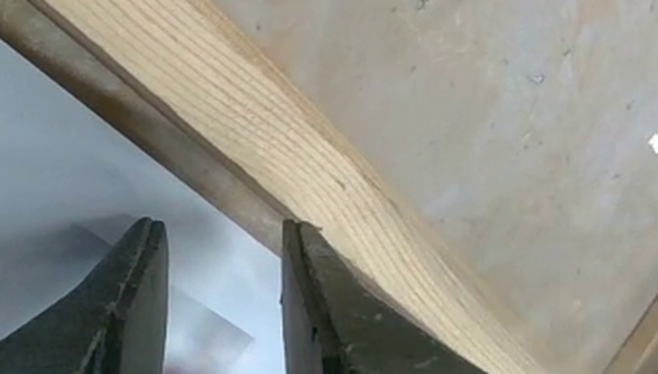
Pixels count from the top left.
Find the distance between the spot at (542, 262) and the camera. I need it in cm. approximately 25.1 cm
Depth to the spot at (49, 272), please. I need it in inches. approximately 5.6 in
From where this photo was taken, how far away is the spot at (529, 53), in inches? approximately 8.3 in
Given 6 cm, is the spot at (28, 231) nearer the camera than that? no
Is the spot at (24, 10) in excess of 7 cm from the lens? yes
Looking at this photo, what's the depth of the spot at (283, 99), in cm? approximately 15.0 cm
